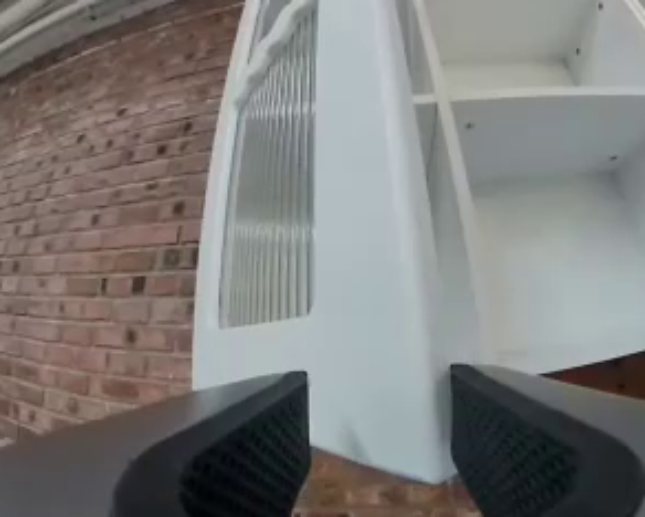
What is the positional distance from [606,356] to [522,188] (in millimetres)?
381

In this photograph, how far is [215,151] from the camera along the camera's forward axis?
1.232 ft

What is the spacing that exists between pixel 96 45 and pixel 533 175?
165.0cm

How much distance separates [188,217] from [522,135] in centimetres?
70.9

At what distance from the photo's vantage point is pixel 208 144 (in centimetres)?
81.0

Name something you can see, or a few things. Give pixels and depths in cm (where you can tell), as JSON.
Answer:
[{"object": "open shelves", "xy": [564, 195], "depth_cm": 51.4}, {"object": "white cabinet door", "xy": [341, 195]}]

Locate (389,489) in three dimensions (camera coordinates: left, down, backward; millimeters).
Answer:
(-105, 417, -541)

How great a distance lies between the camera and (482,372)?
8.4cm

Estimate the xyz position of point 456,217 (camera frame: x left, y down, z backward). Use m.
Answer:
(-0.143, -0.042, -0.335)

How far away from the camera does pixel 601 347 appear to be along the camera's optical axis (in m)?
0.258

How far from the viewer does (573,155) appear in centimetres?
45.4

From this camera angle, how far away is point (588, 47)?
1.535 feet

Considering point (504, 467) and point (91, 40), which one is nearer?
point (504, 467)

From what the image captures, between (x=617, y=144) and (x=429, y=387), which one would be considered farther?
(x=617, y=144)

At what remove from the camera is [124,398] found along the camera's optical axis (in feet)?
2.290

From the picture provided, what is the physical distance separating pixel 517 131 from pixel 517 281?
0.844ft

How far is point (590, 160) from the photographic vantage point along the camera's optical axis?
18.27 inches

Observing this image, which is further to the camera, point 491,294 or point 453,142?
point 491,294
